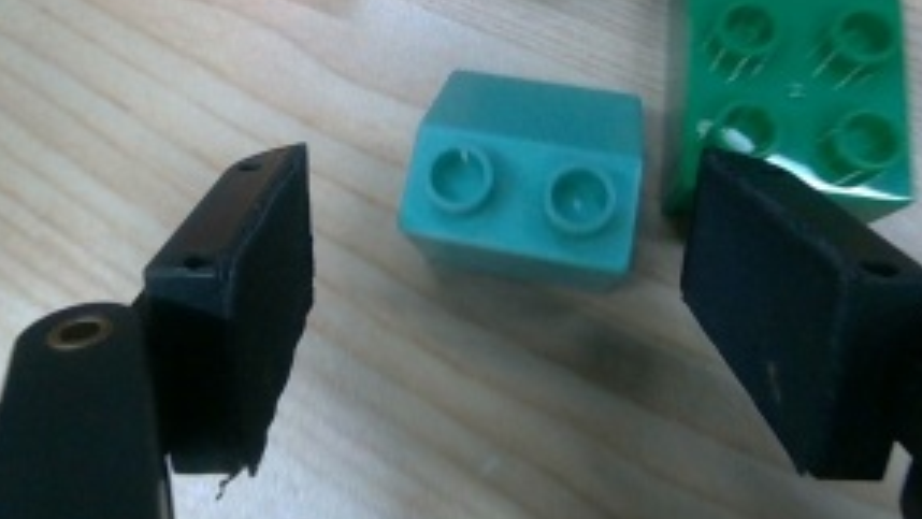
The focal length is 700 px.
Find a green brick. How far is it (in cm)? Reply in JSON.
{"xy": [784, 27], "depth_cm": 10.9}
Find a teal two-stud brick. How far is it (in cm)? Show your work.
Pixel: (520, 207)
Opposite edges: (410, 163), (640, 195)
Span in the image = √((640 − 410)² + (195 − 163)²) = 232 px
Real span ≈ 3.2 cm
Distance from the camera = focal length × real span / span in the image = 700 × 3.2 / 232 = 9.7 cm
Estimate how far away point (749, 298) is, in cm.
7.9
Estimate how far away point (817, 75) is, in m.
0.105
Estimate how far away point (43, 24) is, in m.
0.150
